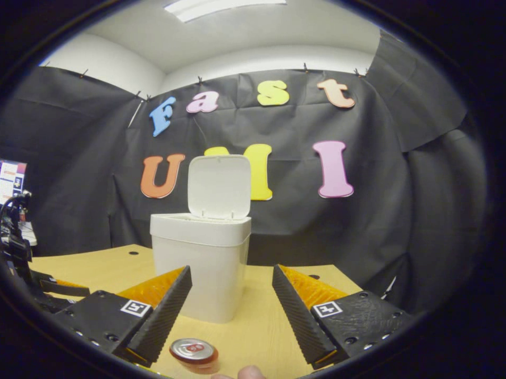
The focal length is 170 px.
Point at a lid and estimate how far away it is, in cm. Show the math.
Pixel: (220, 172)
Opposite edges: (187, 187), (250, 187)
Size in pixels = 250 - 187 = 63 px
Physical size: about 18.8 cm
Distance from the camera = focal length * physical size / size in pixels = 170 * 18.8 / 63 = 50.7 cm
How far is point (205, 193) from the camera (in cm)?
48.2
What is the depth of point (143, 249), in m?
0.822
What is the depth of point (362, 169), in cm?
59.4
